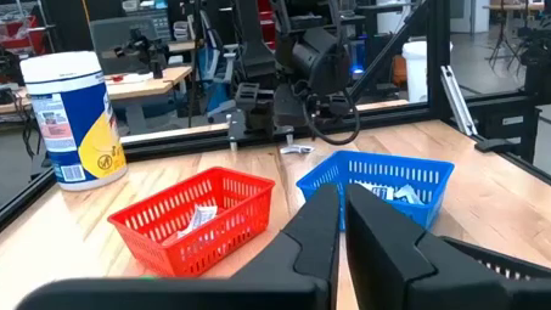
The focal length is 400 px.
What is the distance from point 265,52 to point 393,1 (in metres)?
3.05

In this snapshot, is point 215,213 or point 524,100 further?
point 524,100

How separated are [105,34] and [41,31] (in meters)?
1.54

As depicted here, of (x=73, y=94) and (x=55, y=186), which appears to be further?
(x=55, y=186)

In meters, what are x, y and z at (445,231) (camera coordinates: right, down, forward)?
(0.184, 0.082, 0.414)

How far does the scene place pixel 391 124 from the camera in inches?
30.06

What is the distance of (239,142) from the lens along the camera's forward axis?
2.469 feet

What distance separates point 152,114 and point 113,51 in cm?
41.4

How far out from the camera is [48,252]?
1.634ft

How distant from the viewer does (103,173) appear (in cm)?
65.7

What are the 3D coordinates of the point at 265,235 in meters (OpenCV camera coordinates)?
(-0.010, 0.091, 0.460)

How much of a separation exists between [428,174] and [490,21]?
13.844 ft

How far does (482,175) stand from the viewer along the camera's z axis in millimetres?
524

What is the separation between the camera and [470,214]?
1.440 ft

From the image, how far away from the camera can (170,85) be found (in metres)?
1.83

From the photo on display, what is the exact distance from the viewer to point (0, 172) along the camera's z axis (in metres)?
2.92

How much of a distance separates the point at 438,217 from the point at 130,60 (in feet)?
7.29

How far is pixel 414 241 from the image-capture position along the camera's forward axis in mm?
70

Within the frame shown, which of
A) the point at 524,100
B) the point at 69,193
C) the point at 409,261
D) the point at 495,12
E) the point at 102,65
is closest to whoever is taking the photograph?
the point at 409,261

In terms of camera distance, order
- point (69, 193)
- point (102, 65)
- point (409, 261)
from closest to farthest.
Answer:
point (409, 261), point (69, 193), point (102, 65)

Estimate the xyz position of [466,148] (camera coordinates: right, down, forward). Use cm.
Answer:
(31.0, -1.0, 61.3)

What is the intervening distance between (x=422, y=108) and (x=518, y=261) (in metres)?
0.54

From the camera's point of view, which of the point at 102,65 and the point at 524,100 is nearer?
the point at 524,100
